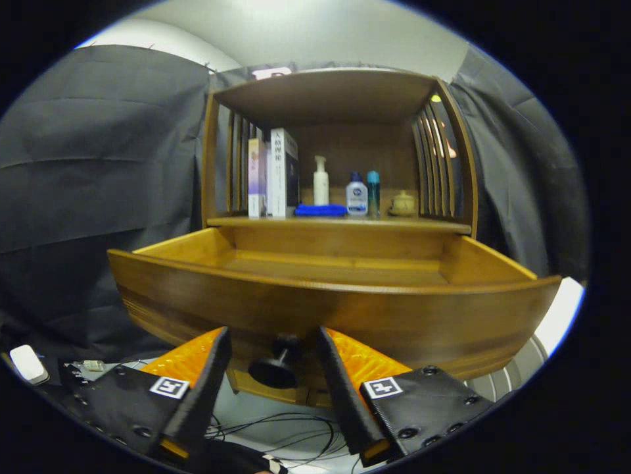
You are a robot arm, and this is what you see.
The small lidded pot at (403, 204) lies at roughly 57.8 centimeters from the camera.
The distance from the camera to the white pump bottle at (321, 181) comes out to 60.7 centimeters.
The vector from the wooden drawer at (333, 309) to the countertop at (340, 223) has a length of 24.9 centimeters.
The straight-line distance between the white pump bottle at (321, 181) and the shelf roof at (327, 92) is 30.0 centimeters.
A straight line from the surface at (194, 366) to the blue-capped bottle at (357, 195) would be 57.9 centimeters long.
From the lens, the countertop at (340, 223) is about 37.3 centimeters away.
